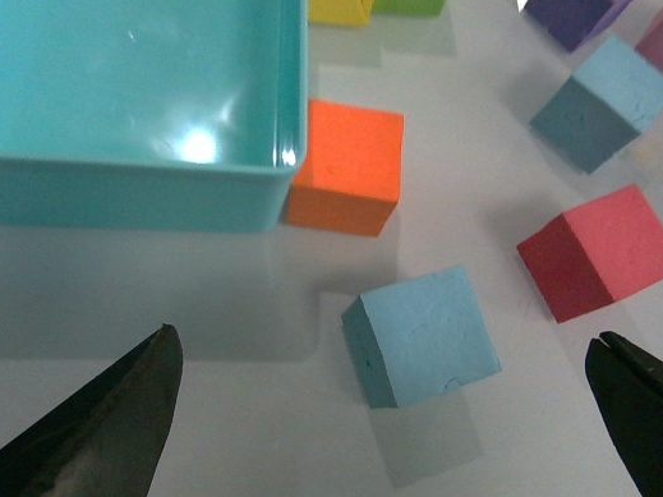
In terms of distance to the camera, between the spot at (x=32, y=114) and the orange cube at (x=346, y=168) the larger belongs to the spot at (x=32, y=114).
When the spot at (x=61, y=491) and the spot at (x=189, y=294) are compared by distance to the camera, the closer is the spot at (x=61, y=491).
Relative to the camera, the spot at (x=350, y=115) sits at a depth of 30.0 centimetres.
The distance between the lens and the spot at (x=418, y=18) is 41.7 centimetres.
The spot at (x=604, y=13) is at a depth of 38.1 centimetres.
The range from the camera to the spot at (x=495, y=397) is 31.8 centimetres.
